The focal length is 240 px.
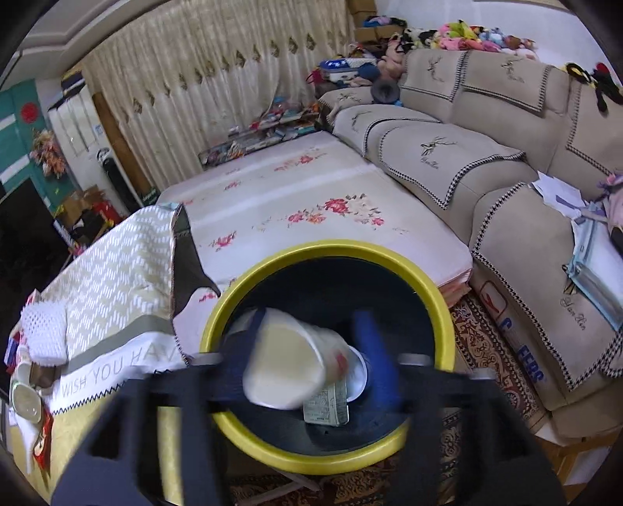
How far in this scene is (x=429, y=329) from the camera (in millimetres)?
190

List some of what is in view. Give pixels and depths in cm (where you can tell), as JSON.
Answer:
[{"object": "yellow-rimmed bin", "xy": [436, 296], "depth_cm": 19.0}, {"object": "paper cup", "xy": [288, 370]}]

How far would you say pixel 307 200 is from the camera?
124.8cm

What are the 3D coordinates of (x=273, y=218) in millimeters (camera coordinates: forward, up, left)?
(1203, 186, 179)

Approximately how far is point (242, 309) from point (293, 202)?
1.077 metres

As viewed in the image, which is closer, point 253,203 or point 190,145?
point 253,203

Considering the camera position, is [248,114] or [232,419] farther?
[248,114]

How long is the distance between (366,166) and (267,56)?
177.8 centimetres

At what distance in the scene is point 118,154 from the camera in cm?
176.5

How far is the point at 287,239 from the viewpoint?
104.5 cm

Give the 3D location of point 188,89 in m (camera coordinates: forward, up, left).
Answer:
(1.870, 1.771, 1.293)

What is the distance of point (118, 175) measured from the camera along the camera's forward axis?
1666 mm

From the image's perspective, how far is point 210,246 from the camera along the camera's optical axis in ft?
3.803

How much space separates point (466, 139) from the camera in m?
0.812

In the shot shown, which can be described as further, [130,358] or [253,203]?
[253,203]

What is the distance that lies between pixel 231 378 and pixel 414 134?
1.205m

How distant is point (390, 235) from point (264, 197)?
0.809m

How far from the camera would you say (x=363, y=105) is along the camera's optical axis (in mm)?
1535
